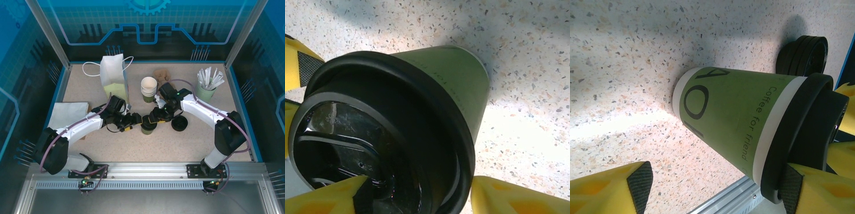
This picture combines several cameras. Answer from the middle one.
Input: Estimate the sideways and vertical offset of the black lid seen at 376,146 from the gripper's line of sight. Give it in cm. Leave out the unit. Count right and down as positive.
Output: -2, -2
Input: What's the depth of the black lid seen at 376,146 in this frame, in cm? Leave out the unit.
Output: 8
